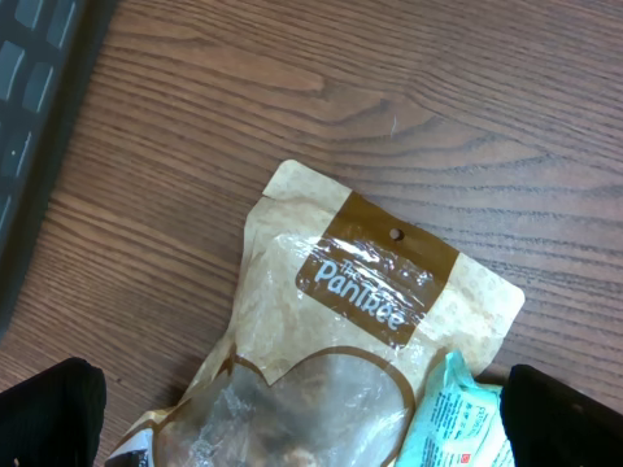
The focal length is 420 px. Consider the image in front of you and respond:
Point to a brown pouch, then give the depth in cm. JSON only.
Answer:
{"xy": [382, 305], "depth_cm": 22.5}

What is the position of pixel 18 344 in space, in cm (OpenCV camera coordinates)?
(-19.2, 7.3, 26.7)

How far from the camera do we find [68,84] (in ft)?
0.78

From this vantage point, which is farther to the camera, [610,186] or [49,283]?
[49,283]

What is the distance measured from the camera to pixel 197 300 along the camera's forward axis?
0.835 ft

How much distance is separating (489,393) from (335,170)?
0.464ft

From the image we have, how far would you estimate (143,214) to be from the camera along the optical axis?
0.851 feet

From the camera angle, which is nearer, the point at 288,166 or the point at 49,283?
the point at 288,166

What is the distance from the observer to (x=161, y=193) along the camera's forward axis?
258 mm

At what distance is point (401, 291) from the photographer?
8.87 inches

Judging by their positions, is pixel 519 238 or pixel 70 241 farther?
pixel 70 241

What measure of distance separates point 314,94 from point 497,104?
0.10 metres

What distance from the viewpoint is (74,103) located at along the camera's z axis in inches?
10.04

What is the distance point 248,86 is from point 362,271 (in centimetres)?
13.1

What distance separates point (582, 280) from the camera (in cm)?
23.1

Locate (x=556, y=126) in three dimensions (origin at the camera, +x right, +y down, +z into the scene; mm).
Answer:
(134, -59, 234)

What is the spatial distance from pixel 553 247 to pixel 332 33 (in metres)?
0.17

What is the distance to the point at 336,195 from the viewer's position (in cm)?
23.8
